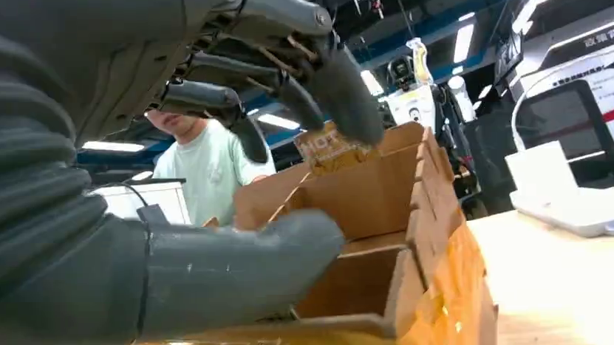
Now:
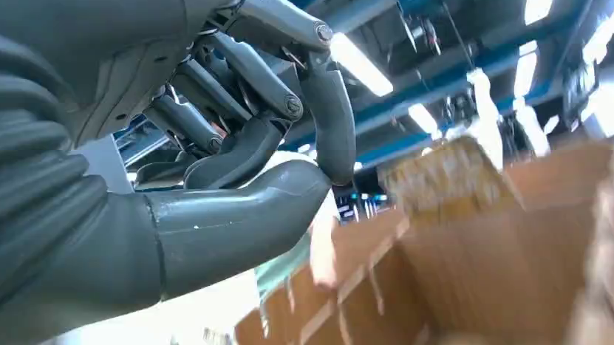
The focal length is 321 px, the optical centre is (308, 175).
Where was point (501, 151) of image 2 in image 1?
[434, 114]
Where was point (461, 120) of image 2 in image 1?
[400, 85]
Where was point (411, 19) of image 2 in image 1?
out of view
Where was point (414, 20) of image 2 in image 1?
out of view
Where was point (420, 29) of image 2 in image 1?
out of view
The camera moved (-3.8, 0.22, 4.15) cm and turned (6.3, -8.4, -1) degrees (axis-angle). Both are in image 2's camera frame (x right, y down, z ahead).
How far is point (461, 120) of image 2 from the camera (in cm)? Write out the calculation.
In image 1: (400, 85)
Lens distortion: small
With the camera's turn undone = (400, 85) rotated by (-6.3, 8.4, 1) degrees = (452, 120)
Parallax in x = 452 - 461 = -9 px, too small to triangulate
Depth ≈ 197.6 cm
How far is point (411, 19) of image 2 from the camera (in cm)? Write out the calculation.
In image 1: out of view, so can't triangulate
Depth ≈ 214.1 cm
